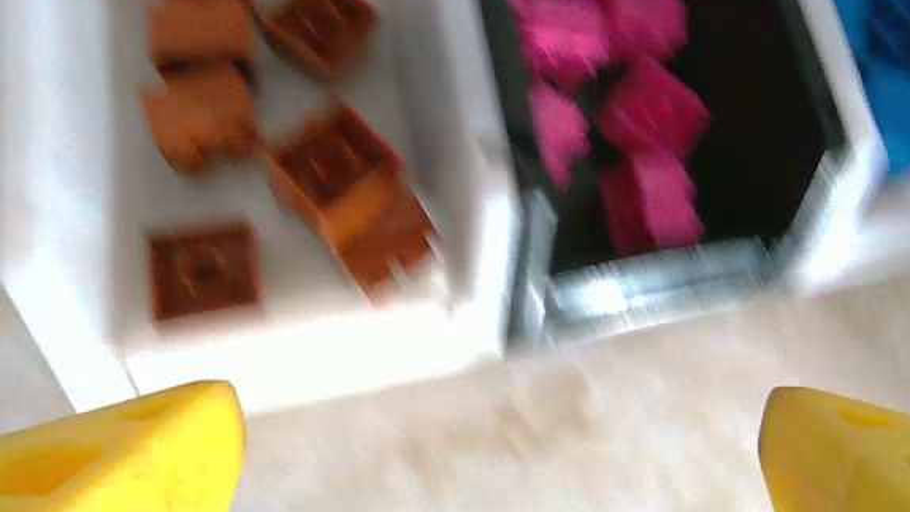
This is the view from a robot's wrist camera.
1. If the gripper's shell got scuffed by the pink lego @ 650,113, which side, right or left in the camera's view, would the scuff least likely be on?
left
2. Turning the image 90 degrees clockwise, in which half would the pink lego @ 650,113 land, bottom or top?
bottom
